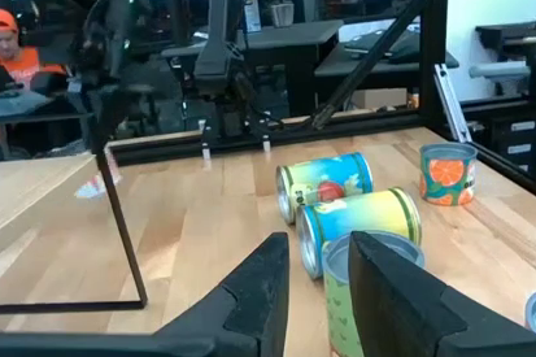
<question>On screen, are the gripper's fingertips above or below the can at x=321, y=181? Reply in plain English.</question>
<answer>The gripper's fingertips appear below the can at x=321, y=181 in the frame.</answer>
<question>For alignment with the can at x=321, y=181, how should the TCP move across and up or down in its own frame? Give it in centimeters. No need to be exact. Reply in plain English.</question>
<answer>Aligning the claw with the can at x=321, y=181 in the tool frame takes 4 cm right and 11 cm down.</answer>
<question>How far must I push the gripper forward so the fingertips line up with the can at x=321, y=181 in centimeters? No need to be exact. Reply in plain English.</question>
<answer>The approach-axis offset between the TCP and the can at x=321, y=181 is 34 cm.</answer>
